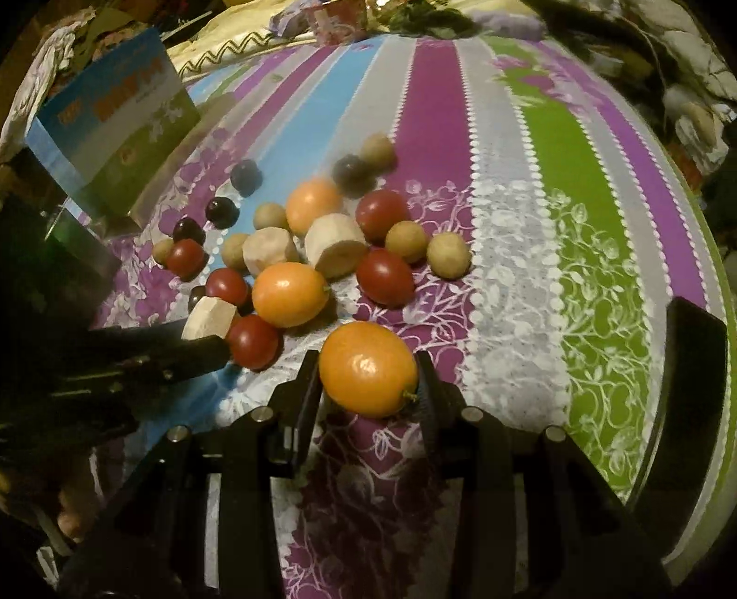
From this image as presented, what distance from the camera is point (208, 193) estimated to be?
22.3 cm

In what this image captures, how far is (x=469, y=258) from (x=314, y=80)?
0.336 meters

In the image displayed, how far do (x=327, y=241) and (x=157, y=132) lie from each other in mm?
268

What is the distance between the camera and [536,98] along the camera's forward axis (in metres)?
0.197

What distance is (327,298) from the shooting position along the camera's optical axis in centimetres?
14.4

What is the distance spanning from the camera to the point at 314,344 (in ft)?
0.481

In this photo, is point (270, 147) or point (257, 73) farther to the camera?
point (257, 73)

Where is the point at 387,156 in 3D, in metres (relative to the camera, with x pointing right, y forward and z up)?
(0.013, 0.180, 0.099)

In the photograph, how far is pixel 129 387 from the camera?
0.254 feet

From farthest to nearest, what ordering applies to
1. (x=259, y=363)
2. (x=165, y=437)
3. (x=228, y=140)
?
(x=228, y=140), (x=259, y=363), (x=165, y=437)

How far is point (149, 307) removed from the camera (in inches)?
7.25

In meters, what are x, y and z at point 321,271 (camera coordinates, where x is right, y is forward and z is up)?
(-0.025, 0.151, 0.015)

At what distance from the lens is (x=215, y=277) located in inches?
6.01

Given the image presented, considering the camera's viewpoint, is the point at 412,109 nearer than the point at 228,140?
Yes

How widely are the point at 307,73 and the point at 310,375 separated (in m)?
0.425

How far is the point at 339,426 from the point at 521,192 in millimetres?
176

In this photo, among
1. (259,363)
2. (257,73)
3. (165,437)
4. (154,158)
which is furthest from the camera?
(257,73)

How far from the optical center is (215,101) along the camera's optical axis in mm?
284

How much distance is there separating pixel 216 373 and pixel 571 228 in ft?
0.763

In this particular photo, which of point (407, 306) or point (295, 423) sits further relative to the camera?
point (407, 306)

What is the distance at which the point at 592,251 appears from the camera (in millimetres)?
132

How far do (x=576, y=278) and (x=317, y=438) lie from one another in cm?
16.0

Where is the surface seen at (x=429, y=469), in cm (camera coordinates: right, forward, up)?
(2.7, 10.7, -7.4)
